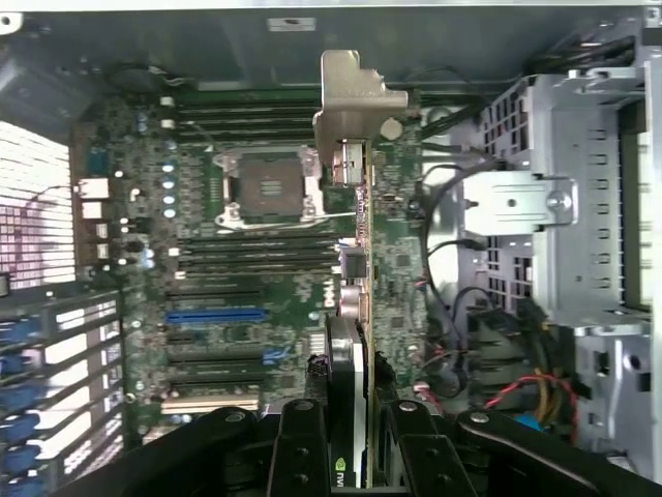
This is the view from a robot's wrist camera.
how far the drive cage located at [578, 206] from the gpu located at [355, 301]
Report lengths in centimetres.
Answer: About 24.8 centimeters, straight-line.
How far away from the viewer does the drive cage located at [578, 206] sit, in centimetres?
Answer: It's 31.0 centimeters away.
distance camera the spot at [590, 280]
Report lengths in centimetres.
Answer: The depth is 31.2 centimeters.
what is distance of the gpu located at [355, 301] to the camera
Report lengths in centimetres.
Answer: Depth: 15.0 centimeters.
